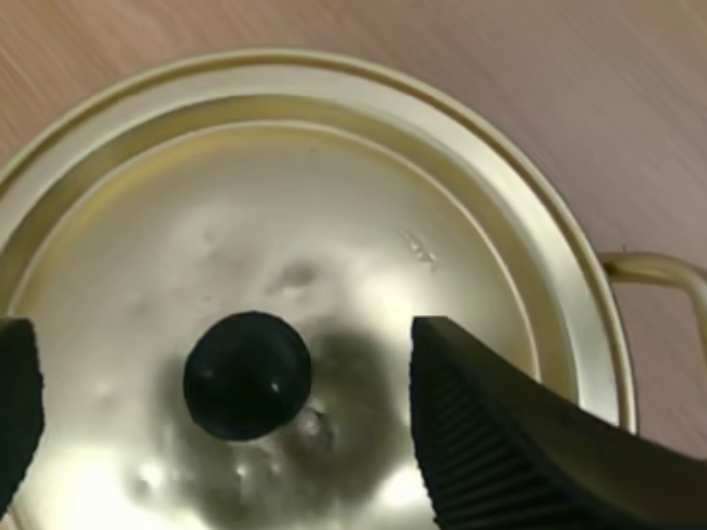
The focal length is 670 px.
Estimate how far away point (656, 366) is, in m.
0.211
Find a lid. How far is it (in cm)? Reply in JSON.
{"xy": [311, 191], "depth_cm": 15.4}
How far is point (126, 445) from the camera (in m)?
0.136
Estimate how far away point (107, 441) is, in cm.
13.7
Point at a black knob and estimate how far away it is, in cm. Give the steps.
Location: (266, 362)
Edge pixels: (247, 313), (247, 439)
Apparent size = 439 − 313 = 126 px
Physical size ≈ 2.5 cm
Depth = focal length × physical size / apparent size = 670 × 2.5 / 126 = 13.3 cm
